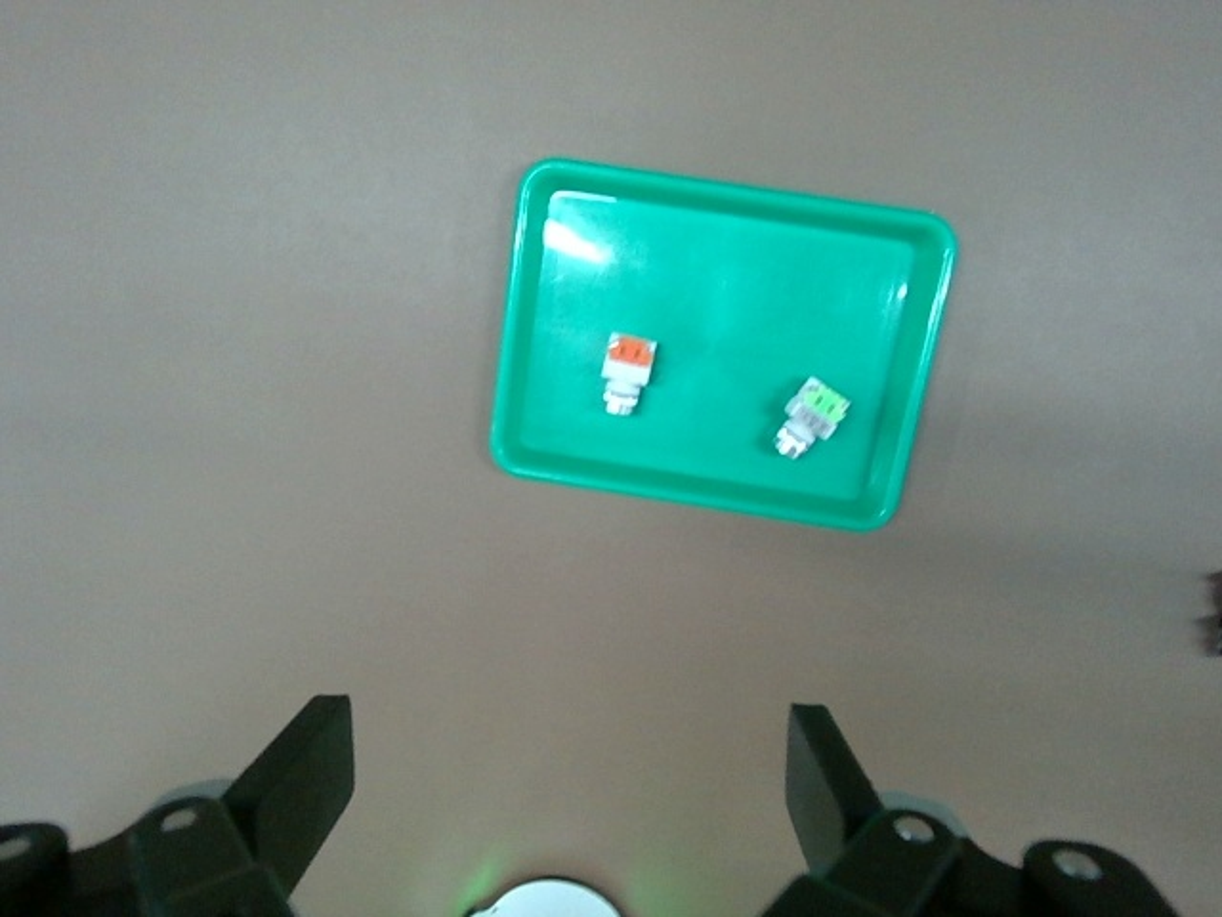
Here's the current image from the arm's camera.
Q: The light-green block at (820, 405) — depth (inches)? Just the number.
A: 22.9
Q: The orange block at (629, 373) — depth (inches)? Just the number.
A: 23.1
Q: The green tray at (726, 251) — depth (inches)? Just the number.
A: 23.2
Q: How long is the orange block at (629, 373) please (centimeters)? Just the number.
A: 6.2
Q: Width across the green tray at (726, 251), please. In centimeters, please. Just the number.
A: 33.7
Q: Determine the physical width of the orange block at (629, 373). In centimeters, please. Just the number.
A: 3.8
